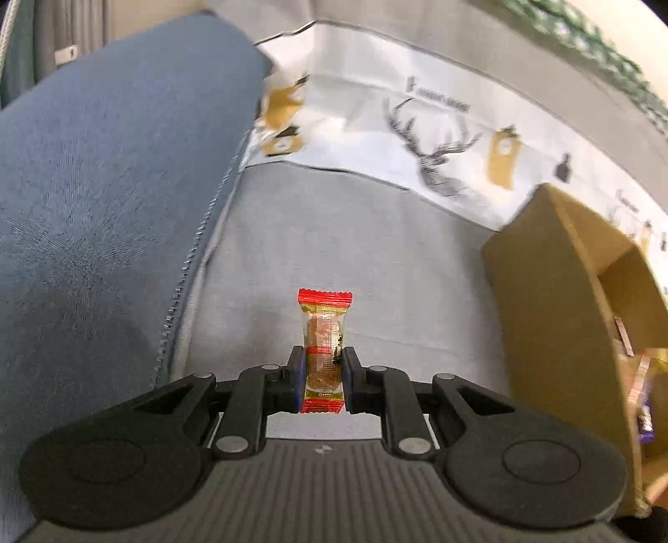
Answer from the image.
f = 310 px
Can you see the blue cushion? Yes or no? yes
Tell me which of the spot at pixel 328,407 and the open cardboard box at 560,292 sits nearer to the lens. Answer NOT_FOUND if you can't see it. the spot at pixel 328,407
distance camera the grey sofa seat at 355,233
Give it in cm. Round it. Answer NOT_FOUND if you can't see it. 33 centimeters
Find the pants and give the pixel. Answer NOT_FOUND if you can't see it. NOT_FOUND
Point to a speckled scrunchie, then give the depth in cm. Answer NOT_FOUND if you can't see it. NOT_FOUND
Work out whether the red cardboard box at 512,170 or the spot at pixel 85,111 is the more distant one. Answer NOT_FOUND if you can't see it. NOT_FOUND
